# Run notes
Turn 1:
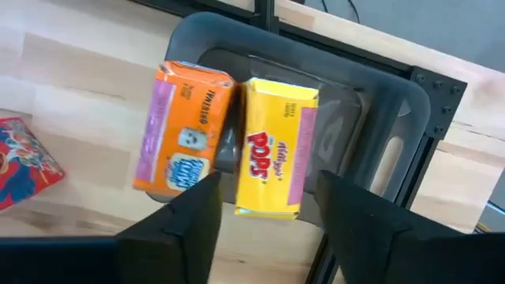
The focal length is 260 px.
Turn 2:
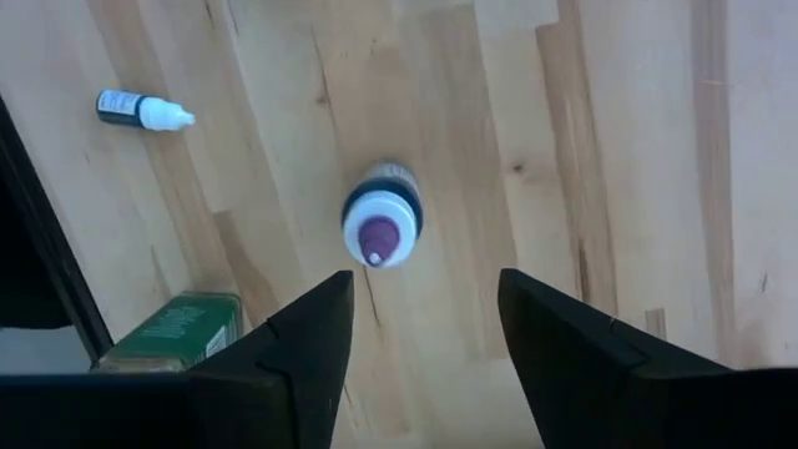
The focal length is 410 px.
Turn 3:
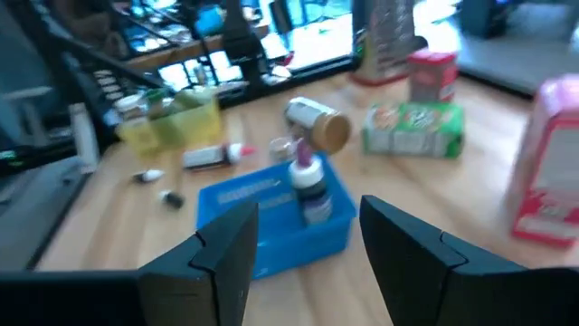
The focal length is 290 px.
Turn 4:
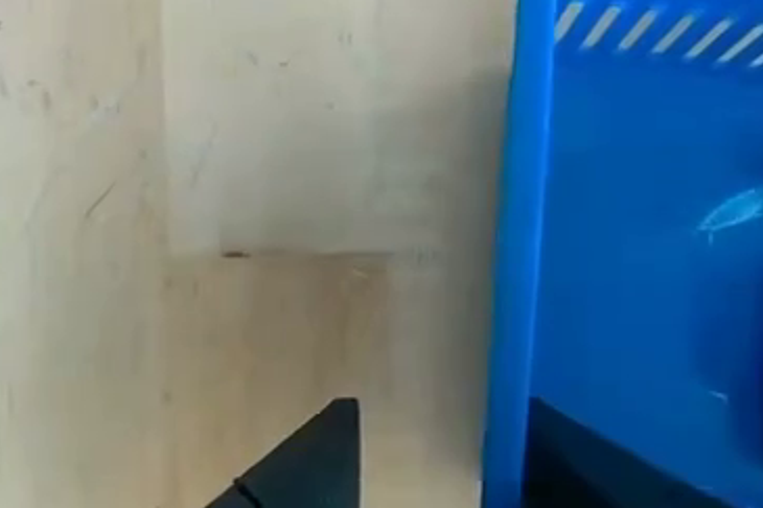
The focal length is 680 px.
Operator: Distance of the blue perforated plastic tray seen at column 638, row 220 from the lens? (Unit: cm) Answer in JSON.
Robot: {"estimate_cm": 14}
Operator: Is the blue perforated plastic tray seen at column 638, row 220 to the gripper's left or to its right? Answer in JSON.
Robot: {"estimate": "right"}
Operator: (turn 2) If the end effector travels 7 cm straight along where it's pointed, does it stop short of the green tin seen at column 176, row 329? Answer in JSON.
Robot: {"estimate": true}
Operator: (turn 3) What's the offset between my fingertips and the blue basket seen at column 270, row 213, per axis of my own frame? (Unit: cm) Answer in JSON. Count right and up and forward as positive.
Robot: {"right_cm": -3, "up_cm": -13, "forward_cm": 22}
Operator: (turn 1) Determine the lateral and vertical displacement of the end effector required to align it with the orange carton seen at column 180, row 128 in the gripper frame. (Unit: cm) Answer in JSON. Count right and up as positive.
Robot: {"right_cm": -5, "up_cm": 2}
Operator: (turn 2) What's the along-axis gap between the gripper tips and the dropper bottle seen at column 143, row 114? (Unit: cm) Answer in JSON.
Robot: {"estimate_cm": 13}
